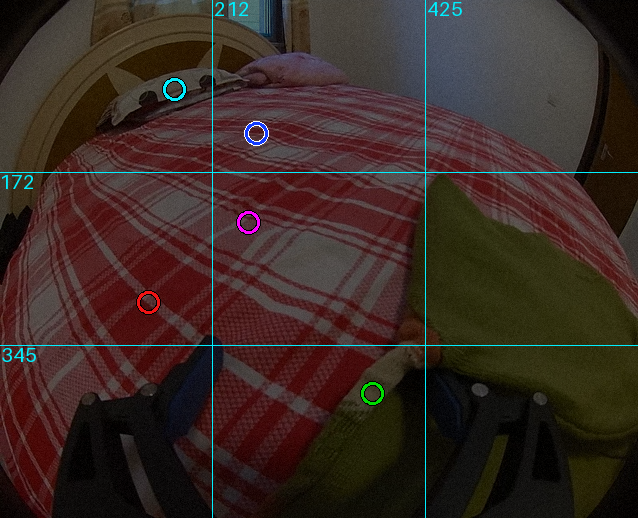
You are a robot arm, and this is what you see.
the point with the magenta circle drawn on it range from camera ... 19 cm
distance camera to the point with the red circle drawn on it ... 13 cm
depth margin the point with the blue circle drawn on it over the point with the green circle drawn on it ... 28 cm
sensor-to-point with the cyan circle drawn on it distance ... 61 cm
